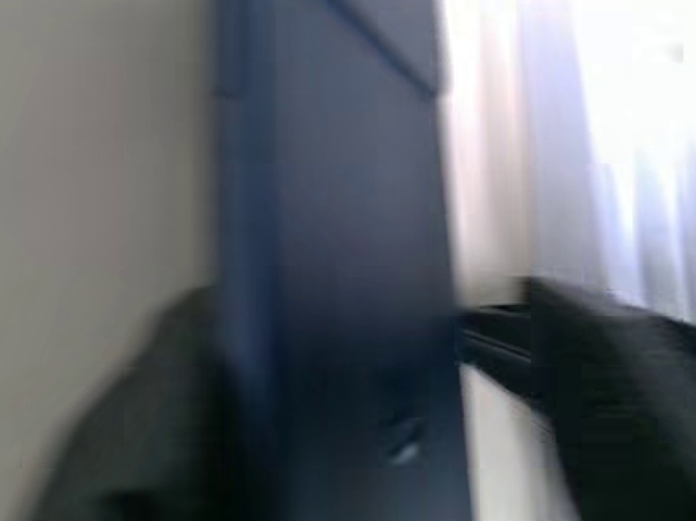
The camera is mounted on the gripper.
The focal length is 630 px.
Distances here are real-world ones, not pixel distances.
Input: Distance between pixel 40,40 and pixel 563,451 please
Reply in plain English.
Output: The actual distance between pixel 40,40 and pixel 563,451 is close to 3.6 in.
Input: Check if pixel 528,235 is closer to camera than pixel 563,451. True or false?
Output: False
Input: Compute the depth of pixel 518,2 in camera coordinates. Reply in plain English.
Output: As far as I can tell, pixel 518,2 is 8.0 in from the camera.
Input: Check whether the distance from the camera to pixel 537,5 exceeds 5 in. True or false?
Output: True
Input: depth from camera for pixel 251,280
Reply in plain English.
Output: Pixel 251,280 sits 3.1 in from the camera.
